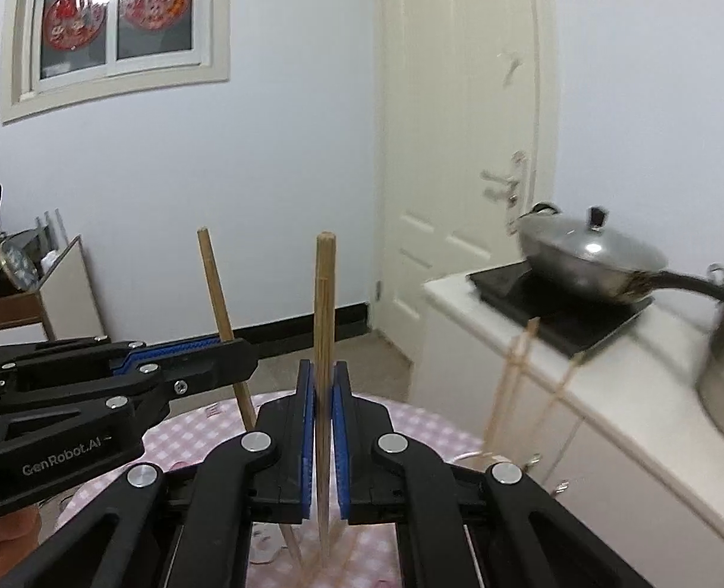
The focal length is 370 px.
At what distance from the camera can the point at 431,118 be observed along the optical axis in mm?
1283

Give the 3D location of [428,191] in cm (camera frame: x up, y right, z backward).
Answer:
(40.4, 27.0, -141.4)

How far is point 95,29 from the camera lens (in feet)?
3.091

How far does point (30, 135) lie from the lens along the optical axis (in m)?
0.941

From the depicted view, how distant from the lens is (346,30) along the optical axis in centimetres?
137.4

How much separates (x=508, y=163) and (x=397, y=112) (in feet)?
2.128

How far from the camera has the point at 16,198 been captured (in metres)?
1.009

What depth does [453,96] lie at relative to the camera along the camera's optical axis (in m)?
1.144

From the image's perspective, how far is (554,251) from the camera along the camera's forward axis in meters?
0.537

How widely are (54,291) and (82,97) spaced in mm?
842

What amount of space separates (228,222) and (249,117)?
0.476m

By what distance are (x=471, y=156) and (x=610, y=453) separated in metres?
1.035

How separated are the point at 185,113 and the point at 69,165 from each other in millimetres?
553

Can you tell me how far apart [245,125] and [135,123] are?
475 mm

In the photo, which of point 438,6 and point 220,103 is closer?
point 438,6

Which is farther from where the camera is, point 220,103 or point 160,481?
point 220,103

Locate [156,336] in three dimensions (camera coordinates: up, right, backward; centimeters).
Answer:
(-21.5, -99.3, -157.9)

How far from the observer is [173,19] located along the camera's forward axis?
43.14 inches

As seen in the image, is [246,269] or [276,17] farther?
[246,269]

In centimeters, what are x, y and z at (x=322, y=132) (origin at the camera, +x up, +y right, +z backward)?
(73.0, -16.7, -154.4)

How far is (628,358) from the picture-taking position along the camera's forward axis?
0.499 meters

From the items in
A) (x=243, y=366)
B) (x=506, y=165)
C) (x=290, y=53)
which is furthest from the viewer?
(x=290, y=53)

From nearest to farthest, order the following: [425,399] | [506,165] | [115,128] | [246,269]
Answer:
[425,399] < [506,165] < [115,128] < [246,269]
